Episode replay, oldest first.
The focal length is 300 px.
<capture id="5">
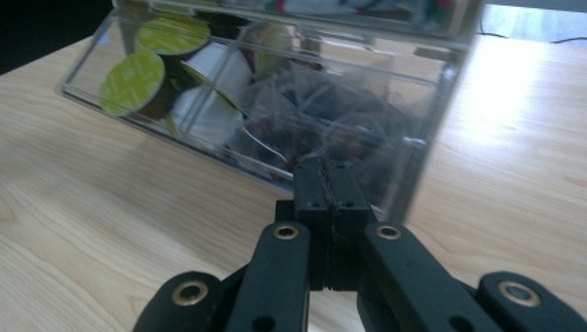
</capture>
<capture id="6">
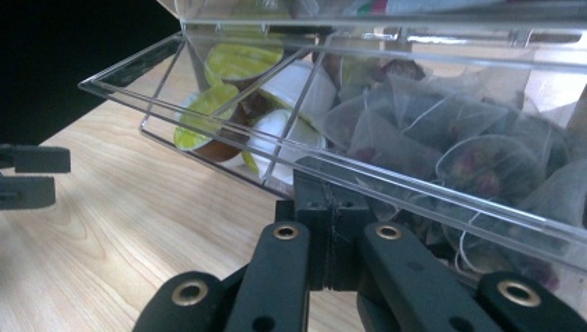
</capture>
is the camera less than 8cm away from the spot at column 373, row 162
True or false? false
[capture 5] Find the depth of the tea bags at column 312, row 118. about 19cm
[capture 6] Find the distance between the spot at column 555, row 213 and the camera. about 9cm
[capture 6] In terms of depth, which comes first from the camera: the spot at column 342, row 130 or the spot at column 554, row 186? the spot at column 554, row 186
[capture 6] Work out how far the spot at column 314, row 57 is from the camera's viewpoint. about 18cm
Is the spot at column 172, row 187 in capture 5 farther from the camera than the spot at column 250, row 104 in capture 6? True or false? true
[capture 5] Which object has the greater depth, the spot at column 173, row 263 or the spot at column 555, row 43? the spot at column 555, row 43
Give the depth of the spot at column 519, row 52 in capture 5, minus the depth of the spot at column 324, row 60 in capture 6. 20cm
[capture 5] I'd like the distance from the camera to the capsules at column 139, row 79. about 21cm
